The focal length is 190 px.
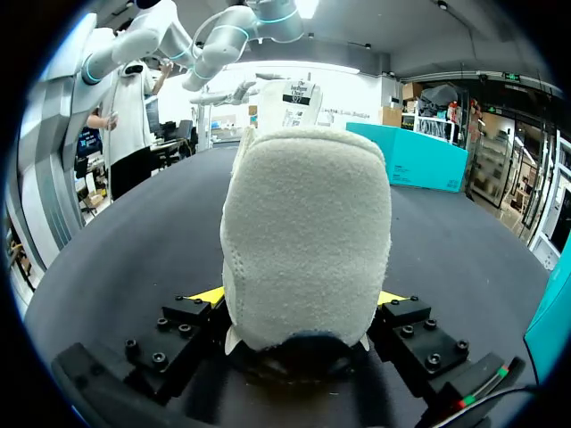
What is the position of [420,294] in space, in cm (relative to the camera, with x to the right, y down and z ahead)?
(11.3, 6.9, 13.5)

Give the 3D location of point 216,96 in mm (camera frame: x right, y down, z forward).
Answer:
(-813, -1226, 1447)

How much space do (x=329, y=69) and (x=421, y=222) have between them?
515.6 cm

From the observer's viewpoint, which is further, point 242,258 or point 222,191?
point 222,191

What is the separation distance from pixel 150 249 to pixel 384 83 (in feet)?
18.315

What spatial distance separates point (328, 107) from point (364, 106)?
104.0 cm

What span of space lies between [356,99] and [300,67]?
1.651m

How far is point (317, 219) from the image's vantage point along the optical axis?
5.6 centimetres

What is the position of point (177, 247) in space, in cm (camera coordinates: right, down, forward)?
(-13.6, 3.1, 17.8)

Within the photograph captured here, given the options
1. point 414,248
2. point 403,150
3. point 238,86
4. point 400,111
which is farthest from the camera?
point 400,111

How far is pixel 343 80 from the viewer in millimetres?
3678

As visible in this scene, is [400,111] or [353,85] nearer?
[400,111]

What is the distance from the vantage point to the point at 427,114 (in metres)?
2.575

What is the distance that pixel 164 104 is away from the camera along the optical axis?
3.191m

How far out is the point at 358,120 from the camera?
11.848ft

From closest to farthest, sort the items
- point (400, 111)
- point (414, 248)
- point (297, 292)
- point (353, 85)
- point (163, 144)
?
point (297, 292) < point (414, 248) < point (163, 144) < point (400, 111) < point (353, 85)

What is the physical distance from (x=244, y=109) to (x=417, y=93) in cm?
419.0

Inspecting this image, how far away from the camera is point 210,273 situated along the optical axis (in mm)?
152

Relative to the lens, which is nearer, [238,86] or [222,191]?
[222,191]

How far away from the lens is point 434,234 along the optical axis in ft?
0.733

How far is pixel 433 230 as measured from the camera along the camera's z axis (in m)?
0.234

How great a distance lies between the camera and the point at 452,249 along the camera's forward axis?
0.192m

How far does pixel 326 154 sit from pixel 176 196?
348mm
